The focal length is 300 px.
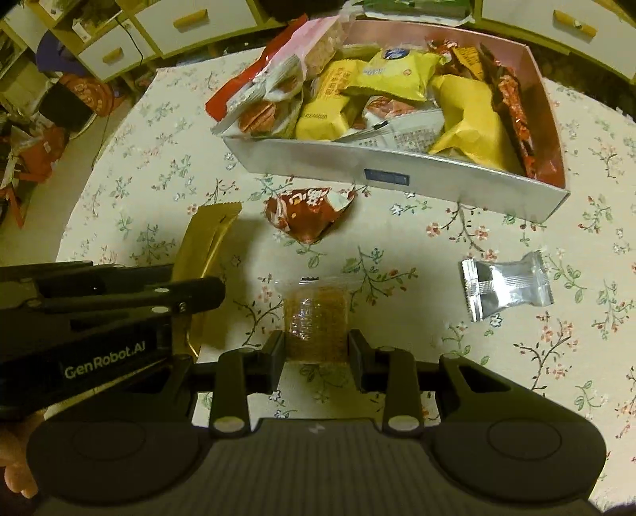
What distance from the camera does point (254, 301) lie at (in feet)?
0.677

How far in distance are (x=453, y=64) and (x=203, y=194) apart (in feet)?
0.834

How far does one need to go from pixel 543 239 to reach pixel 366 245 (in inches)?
5.35

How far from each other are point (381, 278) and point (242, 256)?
105mm

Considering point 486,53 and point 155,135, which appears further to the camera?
point 155,135

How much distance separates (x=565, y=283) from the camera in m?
0.155

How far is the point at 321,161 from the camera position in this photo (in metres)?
0.202

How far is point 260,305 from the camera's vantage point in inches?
8.06

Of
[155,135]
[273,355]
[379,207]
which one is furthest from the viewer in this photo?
[155,135]

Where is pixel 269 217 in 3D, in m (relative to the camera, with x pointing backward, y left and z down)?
(-0.198, 0.032, -0.036)

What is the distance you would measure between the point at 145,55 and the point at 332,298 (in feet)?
3.499

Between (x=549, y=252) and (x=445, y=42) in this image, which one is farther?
(x=445, y=42)

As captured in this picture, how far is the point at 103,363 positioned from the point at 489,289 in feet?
0.636

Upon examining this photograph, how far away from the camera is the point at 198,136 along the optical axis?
276mm

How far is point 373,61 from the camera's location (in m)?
0.186

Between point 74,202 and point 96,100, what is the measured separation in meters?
0.542

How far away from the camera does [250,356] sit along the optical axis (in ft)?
0.318

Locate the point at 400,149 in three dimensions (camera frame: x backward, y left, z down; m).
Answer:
(-0.171, -0.053, -0.076)

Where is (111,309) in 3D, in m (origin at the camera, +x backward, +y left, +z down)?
(-0.090, 0.075, 0.015)

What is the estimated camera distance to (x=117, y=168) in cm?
30.1

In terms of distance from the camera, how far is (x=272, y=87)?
0.166 metres

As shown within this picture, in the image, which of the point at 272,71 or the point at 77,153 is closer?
the point at 272,71

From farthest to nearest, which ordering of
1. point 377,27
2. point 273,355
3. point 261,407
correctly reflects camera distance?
point 377,27 → point 261,407 → point 273,355
